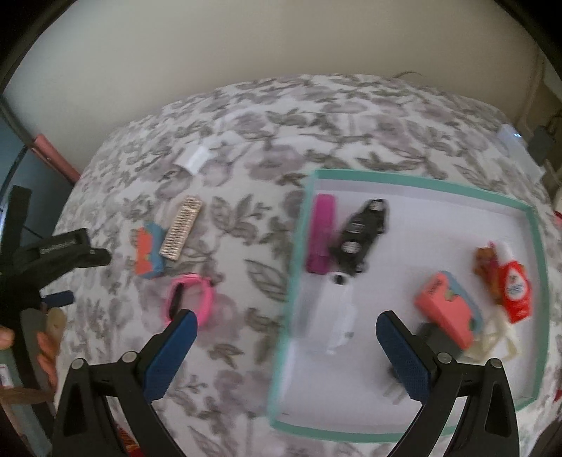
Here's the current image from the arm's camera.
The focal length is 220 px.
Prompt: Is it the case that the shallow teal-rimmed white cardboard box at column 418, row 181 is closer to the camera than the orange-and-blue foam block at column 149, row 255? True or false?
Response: True

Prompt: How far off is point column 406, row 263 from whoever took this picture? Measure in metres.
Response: Approximately 0.177 m

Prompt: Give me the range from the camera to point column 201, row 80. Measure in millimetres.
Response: Approximately 413 mm

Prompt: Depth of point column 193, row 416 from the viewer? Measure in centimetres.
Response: Approximately 16.0 cm

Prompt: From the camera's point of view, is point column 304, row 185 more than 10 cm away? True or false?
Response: True

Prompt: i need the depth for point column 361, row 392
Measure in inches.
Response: Approximately 5.7 in

